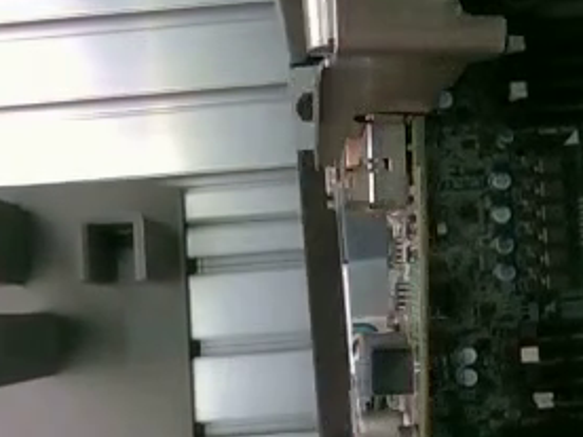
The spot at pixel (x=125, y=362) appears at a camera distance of 15.6 inches.
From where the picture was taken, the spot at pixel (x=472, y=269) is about 14.8 inches away.
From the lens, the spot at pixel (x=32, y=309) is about 15.8 inches away.
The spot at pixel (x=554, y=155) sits 14.7 inches from the camera.
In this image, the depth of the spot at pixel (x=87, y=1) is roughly 16.6 inches.
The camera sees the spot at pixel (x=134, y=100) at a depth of 16.3 inches.
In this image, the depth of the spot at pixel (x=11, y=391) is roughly 15.6 inches.
